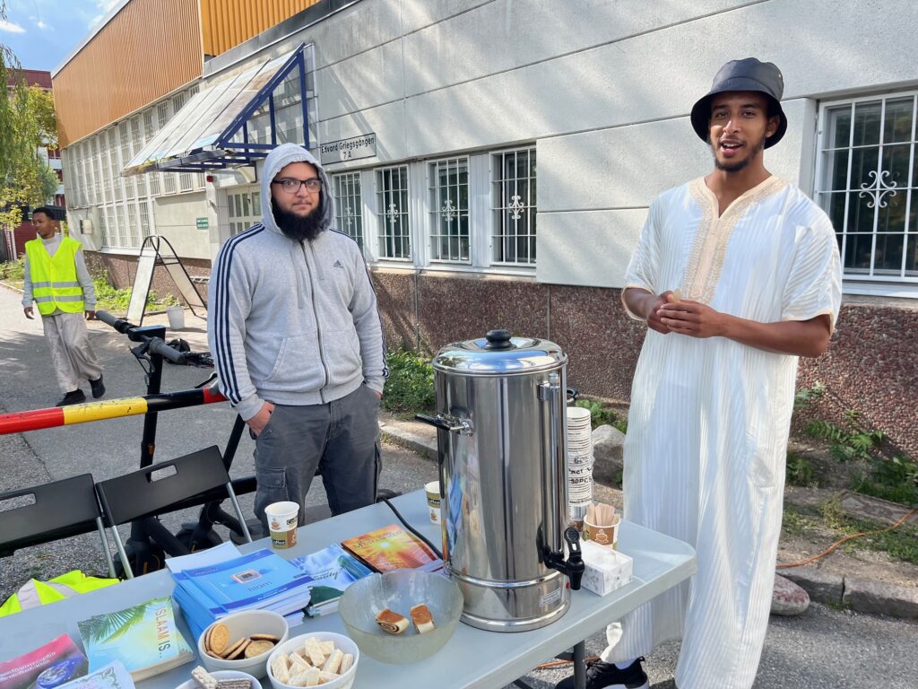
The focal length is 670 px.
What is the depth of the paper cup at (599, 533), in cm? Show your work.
Opposite edges: (583, 531), (618, 531)
Physical size: about 9.1 cm
Size in pixels = 618 - 583 = 35 px
Distance = focal length * physical size / size in pixels = 670 * 9.1 / 35 = 174.2 cm
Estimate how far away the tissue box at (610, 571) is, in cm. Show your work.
Opposite edges: (600, 544), (600, 596)
Physical size: about 12.3 cm
Size in pixels = 596 - 544 = 52 px
Distance = focal length * physical size / size in pixels = 670 * 12.3 / 52 = 158.5 cm
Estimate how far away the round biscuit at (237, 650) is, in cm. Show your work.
Opposite edges: (223, 658), (251, 658)
Physical size: about 5.4 cm
Size in pixels = 251 - 223 = 28 px
Distance = focal length * physical size / size in pixels = 670 * 5.4 / 28 = 129.2 cm
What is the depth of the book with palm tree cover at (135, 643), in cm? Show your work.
Opposite edges: (88, 670), (187, 642)
Physical size: about 21.1 cm
Size in pixels = sqrt((187 - 88)^2 + (670 - 642)^2) = 103 px
Distance = focal length * physical size / size in pixels = 670 * 21.1 / 103 = 137.3 cm
